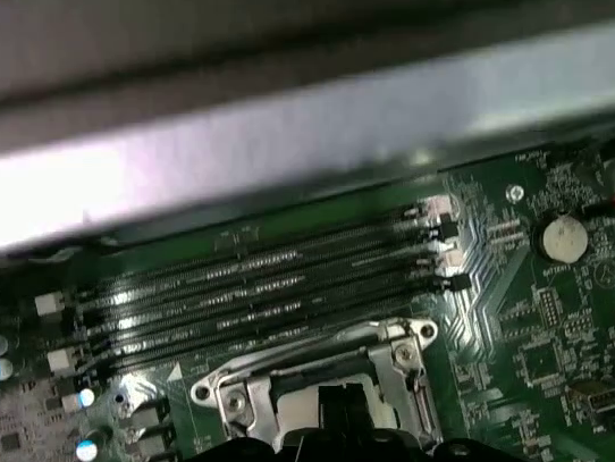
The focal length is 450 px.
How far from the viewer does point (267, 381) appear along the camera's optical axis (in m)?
0.175

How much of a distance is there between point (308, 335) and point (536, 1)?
15.8 cm

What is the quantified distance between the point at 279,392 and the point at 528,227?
0.124 m

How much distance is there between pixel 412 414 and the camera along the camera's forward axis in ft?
0.585

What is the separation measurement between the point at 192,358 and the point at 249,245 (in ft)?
0.163

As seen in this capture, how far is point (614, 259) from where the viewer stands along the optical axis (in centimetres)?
19.3

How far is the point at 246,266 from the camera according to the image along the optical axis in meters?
0.181

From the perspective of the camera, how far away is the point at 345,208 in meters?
0.184

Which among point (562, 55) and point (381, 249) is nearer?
point (562, 55)

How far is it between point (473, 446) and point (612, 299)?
0.130 m

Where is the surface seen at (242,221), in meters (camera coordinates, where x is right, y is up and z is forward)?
(-0.026, 0.004, 0.182)

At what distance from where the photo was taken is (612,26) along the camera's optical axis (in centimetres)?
3.7

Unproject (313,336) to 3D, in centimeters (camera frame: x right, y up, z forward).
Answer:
(0.3, -4.2, 18.1)

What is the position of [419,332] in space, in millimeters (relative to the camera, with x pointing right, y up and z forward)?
(46, -42, 185)

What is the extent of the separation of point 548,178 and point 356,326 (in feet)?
0.343

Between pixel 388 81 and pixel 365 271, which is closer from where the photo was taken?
pixel 388 81

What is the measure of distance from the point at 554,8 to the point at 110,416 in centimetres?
19.4

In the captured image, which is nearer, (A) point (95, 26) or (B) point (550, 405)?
(A) point (95, 26)

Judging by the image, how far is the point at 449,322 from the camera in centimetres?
18.7

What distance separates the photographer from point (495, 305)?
7.41 inches

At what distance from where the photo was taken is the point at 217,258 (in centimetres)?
18.0
